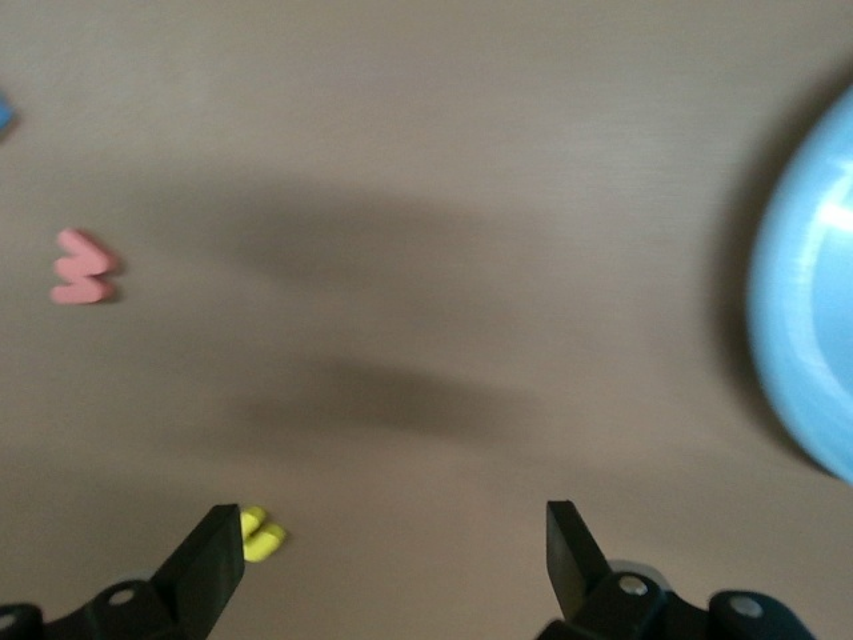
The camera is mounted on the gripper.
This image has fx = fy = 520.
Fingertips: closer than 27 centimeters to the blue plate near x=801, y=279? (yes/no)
Yes.

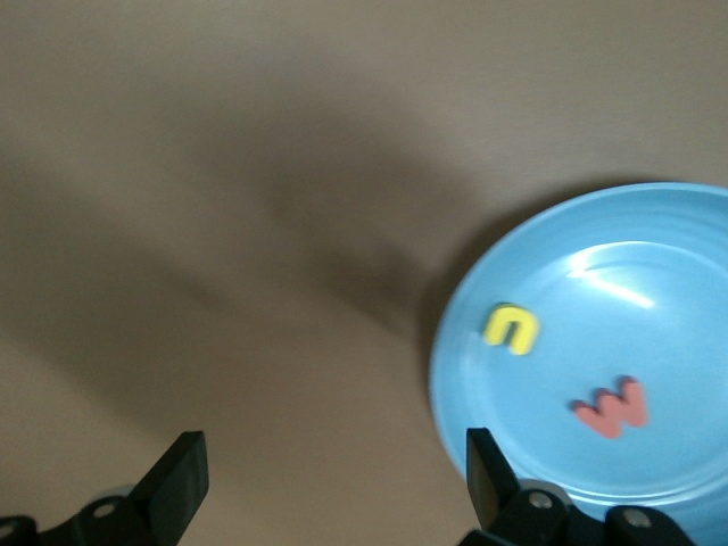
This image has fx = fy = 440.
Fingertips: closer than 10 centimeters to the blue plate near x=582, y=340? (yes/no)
No.

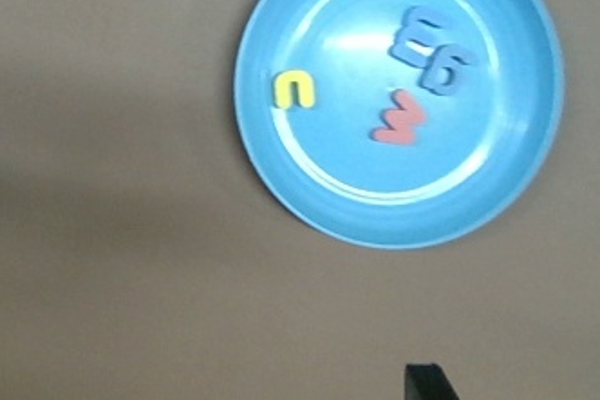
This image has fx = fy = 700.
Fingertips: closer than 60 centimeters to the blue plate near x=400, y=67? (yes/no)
Yes.

